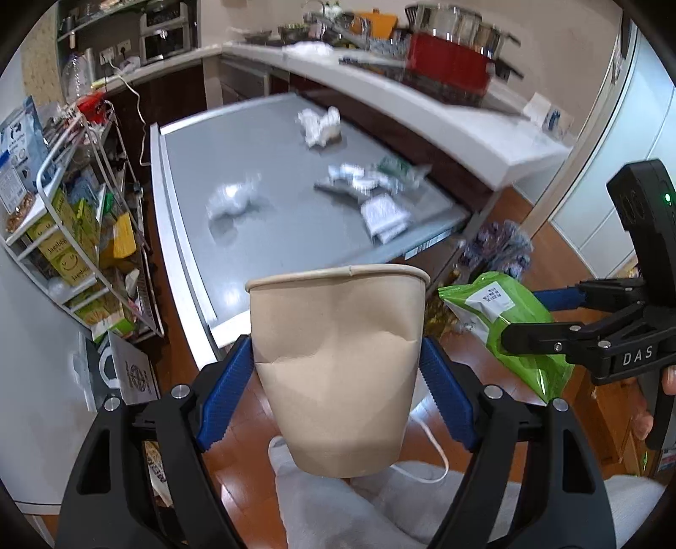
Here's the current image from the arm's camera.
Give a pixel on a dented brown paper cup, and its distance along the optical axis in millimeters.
(x=338, y=363), 96 mm
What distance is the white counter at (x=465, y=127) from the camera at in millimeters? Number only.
265
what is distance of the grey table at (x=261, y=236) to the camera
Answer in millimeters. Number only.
281
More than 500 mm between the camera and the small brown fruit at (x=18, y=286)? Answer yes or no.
small brown fruit not visible
